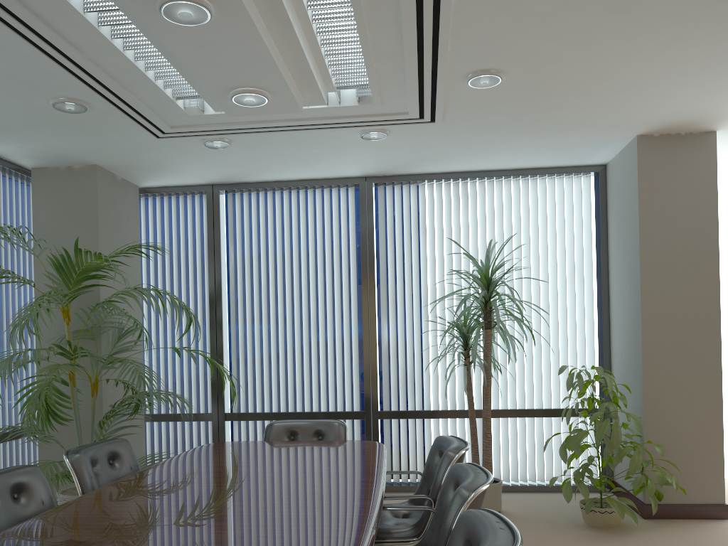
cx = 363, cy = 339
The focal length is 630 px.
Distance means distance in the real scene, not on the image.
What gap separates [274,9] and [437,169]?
3261 millimetres

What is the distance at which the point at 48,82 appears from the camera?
371 cm

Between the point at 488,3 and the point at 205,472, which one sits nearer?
the point at 488,3

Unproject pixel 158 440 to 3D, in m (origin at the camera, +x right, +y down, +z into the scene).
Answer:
(-2.09, 1.03, 6.40)

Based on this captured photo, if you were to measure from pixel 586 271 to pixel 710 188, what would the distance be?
1.31 metres

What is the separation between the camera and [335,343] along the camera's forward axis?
20.3ft

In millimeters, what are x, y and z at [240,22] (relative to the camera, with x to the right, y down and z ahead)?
(-532, -1368, 2703)

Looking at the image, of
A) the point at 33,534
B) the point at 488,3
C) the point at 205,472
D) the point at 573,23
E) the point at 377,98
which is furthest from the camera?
the point at 377,98

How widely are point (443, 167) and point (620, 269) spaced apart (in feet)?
5.96

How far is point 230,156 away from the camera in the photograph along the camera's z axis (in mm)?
5260

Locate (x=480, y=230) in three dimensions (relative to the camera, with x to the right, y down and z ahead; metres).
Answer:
(1.13, -1.05, 6.04)

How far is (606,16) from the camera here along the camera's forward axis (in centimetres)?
310

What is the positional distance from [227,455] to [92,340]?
2.13 m

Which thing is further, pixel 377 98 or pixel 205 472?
pixel 377 98

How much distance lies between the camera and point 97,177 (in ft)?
17.7

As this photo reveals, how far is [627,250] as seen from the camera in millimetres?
5264

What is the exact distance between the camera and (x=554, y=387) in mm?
5980

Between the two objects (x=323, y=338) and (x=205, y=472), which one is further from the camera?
(x=323, y=338)

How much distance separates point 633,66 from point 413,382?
10.9 feet

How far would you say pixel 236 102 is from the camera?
354cm

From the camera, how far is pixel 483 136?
4.90 meters

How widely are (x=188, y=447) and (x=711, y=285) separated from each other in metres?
4.94

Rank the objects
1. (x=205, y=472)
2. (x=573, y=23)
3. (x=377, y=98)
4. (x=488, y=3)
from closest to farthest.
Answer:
(x=488, y=3), (x=573, y=23), (x=205, y=472), (x=377, y=98)
